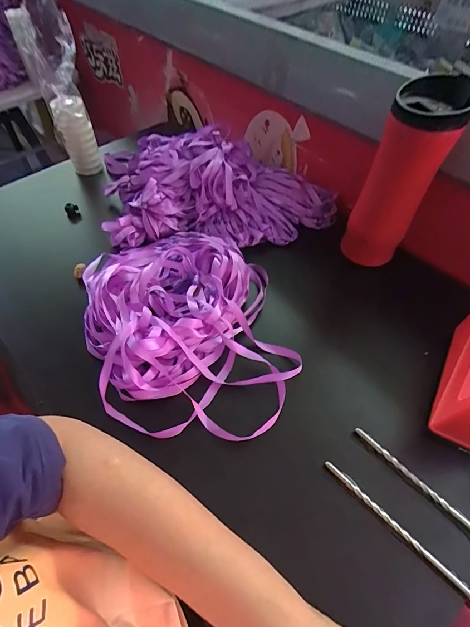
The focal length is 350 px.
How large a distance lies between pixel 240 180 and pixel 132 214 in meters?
0.167

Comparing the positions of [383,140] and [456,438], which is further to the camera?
[383,140]

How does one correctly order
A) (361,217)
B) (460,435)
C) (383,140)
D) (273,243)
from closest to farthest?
1. (460,435)
2. (383,140)
3. (361,217)
4. (273,243)

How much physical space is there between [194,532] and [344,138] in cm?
56.3

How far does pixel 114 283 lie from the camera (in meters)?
0.423

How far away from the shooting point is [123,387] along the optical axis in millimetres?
350

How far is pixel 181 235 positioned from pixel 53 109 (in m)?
0.296

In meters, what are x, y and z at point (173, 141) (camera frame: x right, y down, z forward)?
(-0.100, -0.259, 0.583)

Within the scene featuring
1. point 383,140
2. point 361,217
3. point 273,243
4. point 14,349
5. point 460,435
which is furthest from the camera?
point 14,349

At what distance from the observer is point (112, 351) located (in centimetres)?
33.8

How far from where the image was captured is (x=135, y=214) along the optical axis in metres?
0.512

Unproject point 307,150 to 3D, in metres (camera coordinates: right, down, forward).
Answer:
(0.112, -0.253, 0.615)

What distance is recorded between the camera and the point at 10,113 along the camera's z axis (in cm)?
98.3

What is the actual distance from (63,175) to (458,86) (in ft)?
1.945

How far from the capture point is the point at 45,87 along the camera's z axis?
0.599 metres

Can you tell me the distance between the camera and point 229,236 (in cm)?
50.9

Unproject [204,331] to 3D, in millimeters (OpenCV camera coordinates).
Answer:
(-36, 22, 382)

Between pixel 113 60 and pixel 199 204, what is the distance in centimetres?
68.9

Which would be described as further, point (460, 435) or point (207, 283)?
point (207, 283)

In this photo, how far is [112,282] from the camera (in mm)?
420

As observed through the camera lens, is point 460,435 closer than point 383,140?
Yes

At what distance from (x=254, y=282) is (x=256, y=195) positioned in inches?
5.64

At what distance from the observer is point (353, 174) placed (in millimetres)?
594
